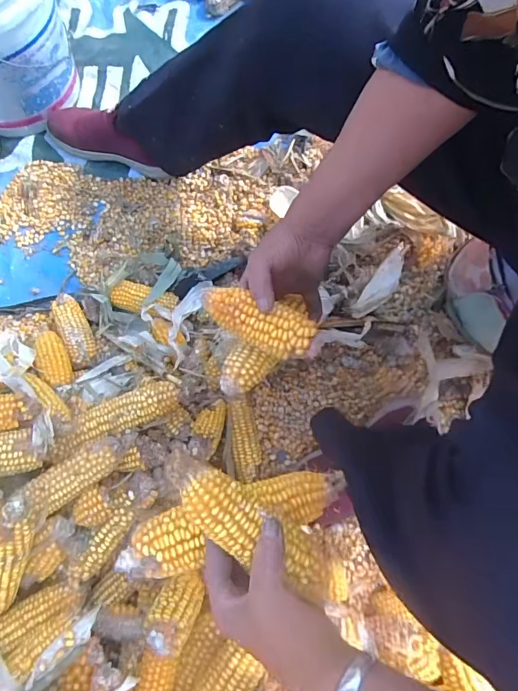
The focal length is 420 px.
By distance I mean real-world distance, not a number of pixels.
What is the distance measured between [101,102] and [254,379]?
671 mm

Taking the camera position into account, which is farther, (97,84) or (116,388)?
(97,84)

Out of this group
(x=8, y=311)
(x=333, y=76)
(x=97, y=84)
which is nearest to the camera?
(x=333, y=76)

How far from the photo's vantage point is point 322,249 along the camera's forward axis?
43.4cm

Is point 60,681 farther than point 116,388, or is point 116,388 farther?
point 116,388

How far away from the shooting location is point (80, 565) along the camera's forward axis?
1.693ft

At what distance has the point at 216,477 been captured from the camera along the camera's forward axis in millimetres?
356

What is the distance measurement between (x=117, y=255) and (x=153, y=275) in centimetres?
7.5

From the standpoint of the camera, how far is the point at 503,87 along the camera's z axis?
0.294 metres

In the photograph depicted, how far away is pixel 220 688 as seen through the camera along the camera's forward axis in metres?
0.478

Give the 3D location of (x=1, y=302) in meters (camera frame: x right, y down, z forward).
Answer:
(-0.439, -0.074, 0.664)

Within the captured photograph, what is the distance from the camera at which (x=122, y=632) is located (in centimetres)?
52.4

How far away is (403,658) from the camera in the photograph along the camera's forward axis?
58.9 centimetres

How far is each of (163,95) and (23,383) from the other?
1.395 ft

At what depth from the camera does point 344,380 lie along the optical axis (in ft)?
2.315

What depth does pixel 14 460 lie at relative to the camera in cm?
48.2

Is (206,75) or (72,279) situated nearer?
(206,75)

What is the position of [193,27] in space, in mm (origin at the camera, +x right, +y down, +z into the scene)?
(-129, -626, 753)

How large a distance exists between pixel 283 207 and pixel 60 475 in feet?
1.802

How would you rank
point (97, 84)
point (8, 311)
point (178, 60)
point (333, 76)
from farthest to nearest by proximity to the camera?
point (97, 84)
point (8, 311)
point (178, 60)
point (333, 76)

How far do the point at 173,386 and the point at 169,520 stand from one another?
0.668 feet

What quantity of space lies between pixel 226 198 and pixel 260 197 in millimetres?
64

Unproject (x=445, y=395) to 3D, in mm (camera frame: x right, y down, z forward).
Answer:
(289, 74, 720)
